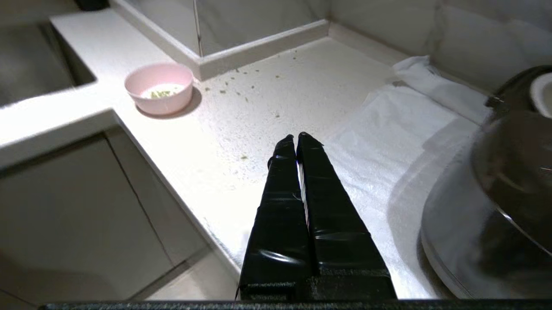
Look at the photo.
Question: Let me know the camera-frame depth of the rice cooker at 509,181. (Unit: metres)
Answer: 0.198m

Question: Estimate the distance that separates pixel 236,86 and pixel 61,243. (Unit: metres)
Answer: 0.537m

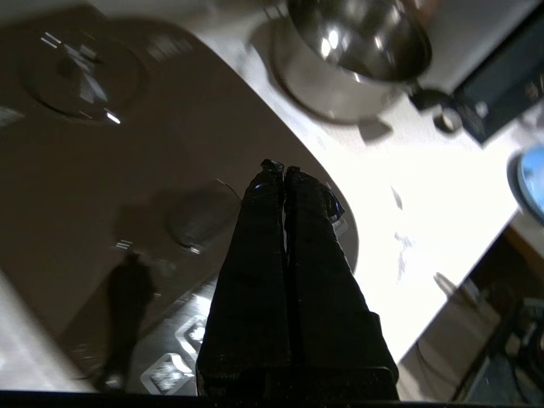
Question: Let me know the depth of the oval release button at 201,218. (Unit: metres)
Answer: 0.266m

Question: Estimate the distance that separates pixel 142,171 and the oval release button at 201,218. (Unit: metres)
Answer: 0.056m

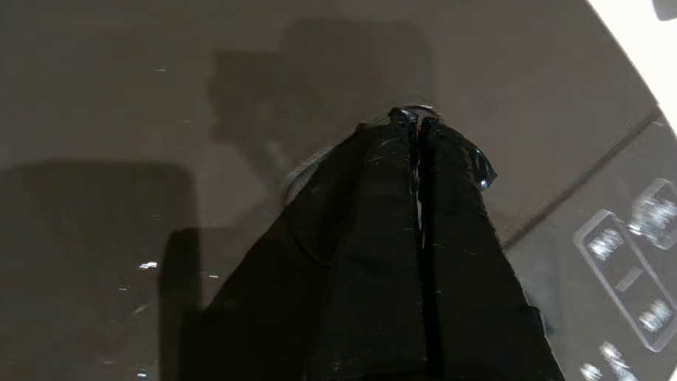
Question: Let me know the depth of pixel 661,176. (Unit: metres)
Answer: 0.171m

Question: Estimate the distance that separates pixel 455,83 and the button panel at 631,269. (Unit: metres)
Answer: 0.087m

